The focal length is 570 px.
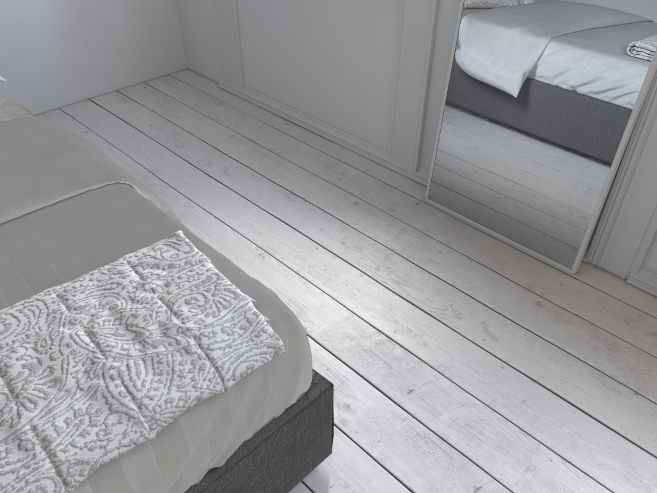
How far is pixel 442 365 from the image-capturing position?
1.71 metres

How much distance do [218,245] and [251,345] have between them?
1170 mm

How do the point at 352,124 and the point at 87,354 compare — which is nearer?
the point at 87,354

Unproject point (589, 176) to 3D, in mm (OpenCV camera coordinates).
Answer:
(855, -223, 1862)

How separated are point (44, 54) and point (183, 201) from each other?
1.29 m

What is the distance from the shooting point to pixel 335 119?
9.16 ft

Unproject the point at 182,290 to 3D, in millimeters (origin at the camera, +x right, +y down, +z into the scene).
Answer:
(-279, 88, 1086)

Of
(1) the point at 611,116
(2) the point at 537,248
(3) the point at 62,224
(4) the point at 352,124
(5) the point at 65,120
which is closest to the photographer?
(3) the point at 62,224

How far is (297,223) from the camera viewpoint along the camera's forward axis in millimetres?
2276

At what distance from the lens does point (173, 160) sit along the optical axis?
105 inches

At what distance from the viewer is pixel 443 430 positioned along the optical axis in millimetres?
1534

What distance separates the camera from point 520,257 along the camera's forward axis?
2114mm

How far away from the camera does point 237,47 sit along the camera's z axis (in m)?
3.08

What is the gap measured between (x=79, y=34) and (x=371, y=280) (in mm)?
2177

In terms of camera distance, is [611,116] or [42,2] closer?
[611,116]

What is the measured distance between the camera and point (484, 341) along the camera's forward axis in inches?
70.3

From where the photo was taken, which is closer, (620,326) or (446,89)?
(620,326)

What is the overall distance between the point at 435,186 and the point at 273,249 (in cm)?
72

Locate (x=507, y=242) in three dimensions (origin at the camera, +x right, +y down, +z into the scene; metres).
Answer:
(0.69, -0.01, 2.18)

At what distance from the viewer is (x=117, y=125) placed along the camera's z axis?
2.94 meters

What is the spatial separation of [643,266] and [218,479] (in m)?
1.62

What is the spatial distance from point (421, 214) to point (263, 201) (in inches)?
26.0

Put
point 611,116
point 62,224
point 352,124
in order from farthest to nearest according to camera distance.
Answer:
1. point 352,124
2. point 611,116
3. point 62,224
